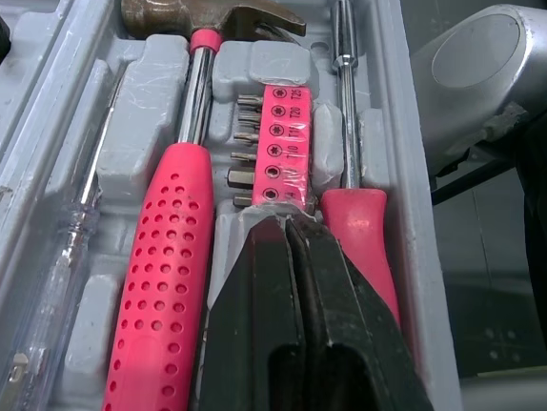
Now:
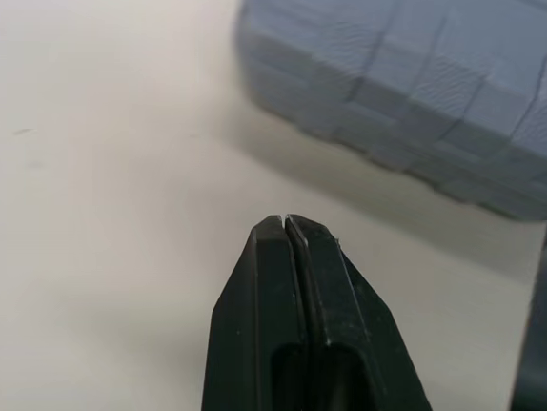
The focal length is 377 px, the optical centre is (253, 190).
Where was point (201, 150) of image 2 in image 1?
out of view
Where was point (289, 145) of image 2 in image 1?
out of view
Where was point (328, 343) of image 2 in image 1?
on the gripper
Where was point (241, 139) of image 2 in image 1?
out of view
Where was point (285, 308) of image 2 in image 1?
on the gripper
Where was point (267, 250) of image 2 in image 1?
on the gripper
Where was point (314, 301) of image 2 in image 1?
on the gripper
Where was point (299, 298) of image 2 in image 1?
on the gripper
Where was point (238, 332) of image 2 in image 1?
on the gripper
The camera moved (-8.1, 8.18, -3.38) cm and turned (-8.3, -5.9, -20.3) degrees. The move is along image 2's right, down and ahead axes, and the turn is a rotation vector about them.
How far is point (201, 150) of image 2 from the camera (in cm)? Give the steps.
Same point in image 1: out of view, so can't triangulate
Estimated depth ~ 12.8 cm
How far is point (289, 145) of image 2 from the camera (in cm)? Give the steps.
Same point in image 1: out of view, so can't triangulate
Estimated depth ~ 13.1 cm
